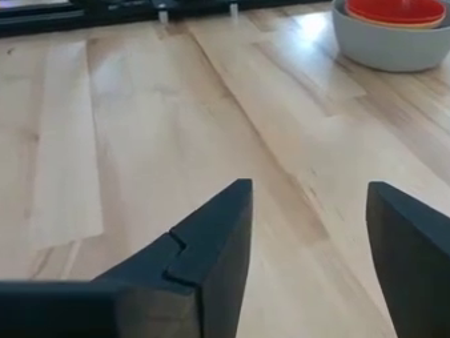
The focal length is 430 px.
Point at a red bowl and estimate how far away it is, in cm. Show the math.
Position in the image: (397, 7)
Opposite edges: (346, 7), (445, 7)
Size in pixels = 445 - 346 = 99 px
Actual size ≈ 11.9 cm
Depth = focal length * actual size / size in pixels = 430 * 11.9 / 99 = 51.7 cm
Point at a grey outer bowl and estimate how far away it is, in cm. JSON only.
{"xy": [389, 48], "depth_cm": 48.4}
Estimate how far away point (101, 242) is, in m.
0.283
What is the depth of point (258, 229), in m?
0.297
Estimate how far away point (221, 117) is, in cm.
41.7
